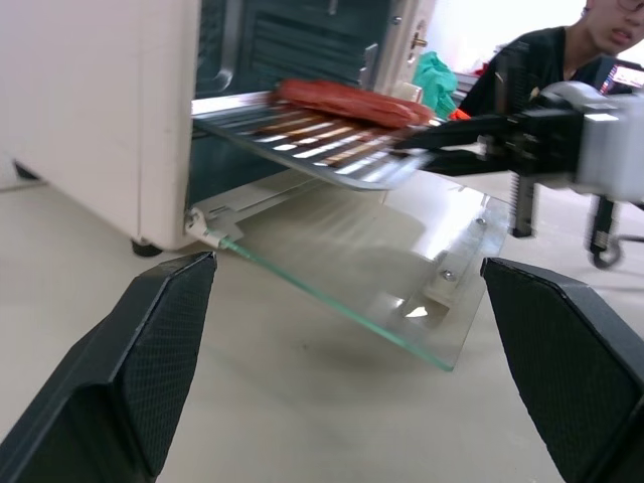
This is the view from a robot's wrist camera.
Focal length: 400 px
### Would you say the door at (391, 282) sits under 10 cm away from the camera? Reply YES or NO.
NO

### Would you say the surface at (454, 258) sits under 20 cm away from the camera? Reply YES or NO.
NO

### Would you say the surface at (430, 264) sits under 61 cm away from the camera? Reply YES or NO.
YES

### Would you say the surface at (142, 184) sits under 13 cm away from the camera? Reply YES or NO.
NO

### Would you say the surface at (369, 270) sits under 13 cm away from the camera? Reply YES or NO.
NO

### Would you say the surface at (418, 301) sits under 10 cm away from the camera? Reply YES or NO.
NO

